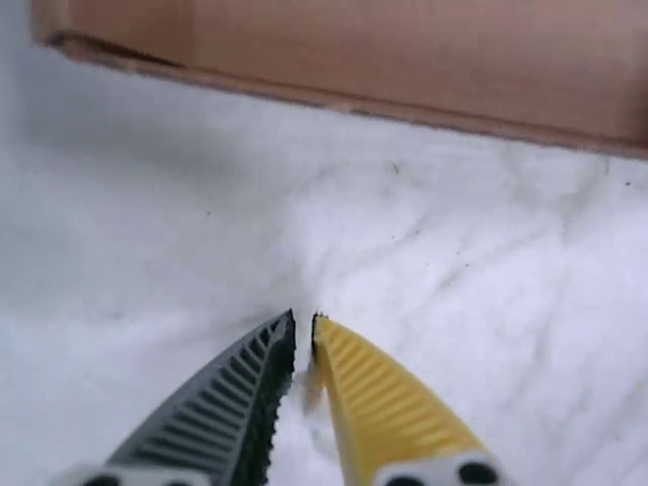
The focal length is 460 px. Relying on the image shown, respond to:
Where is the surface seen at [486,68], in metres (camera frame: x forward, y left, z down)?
(0.122, -0.043, -0.047)

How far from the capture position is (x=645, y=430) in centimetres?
16.7

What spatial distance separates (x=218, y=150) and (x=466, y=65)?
0.069 meters

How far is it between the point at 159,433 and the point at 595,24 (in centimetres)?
14.3

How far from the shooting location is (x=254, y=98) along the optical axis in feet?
0.388

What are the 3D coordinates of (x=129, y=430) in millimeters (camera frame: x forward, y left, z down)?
(145, 62, 59)

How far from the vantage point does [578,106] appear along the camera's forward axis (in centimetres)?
12.7

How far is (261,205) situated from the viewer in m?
0.126

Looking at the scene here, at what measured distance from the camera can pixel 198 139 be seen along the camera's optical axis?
0.393 ft

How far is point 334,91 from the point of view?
0.392 feet

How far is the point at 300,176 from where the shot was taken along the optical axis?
0.411 ft

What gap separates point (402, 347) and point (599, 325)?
65mm

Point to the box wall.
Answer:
[353, 52]

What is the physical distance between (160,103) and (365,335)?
0.088m

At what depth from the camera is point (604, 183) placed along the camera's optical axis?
0.443 feet
